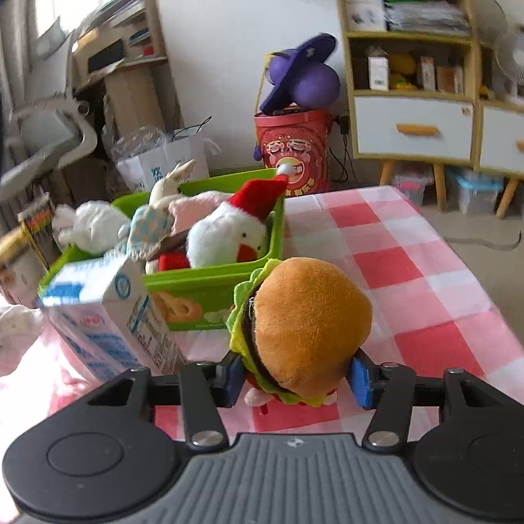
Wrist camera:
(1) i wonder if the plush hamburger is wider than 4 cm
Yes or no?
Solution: Yes
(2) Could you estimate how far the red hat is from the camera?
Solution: About 25 cm
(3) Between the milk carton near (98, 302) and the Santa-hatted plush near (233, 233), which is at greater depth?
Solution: The Santa-hatted plush
